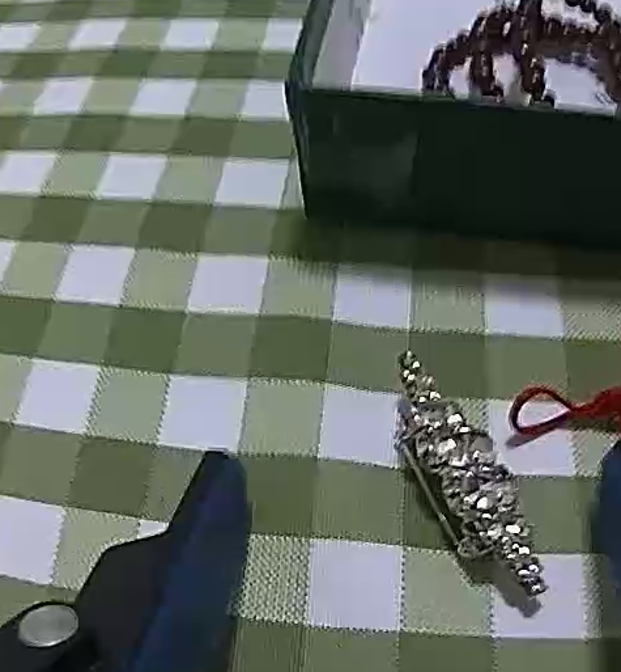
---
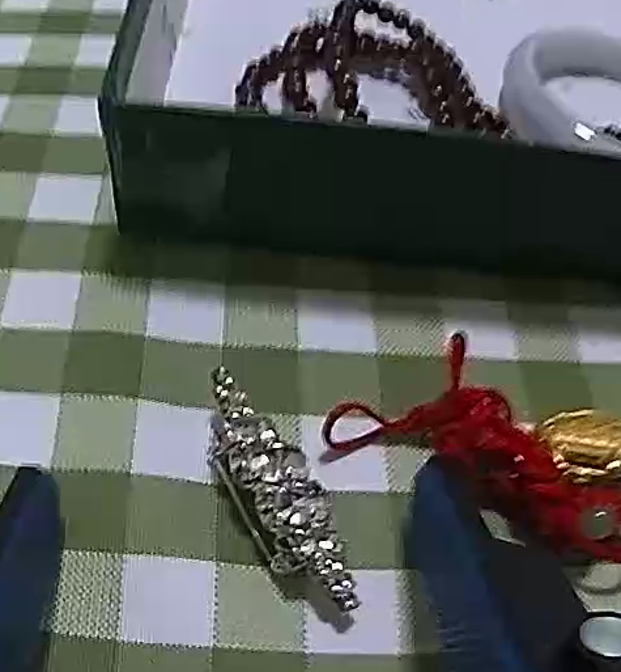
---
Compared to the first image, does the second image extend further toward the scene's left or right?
right
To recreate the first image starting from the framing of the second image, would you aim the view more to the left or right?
left
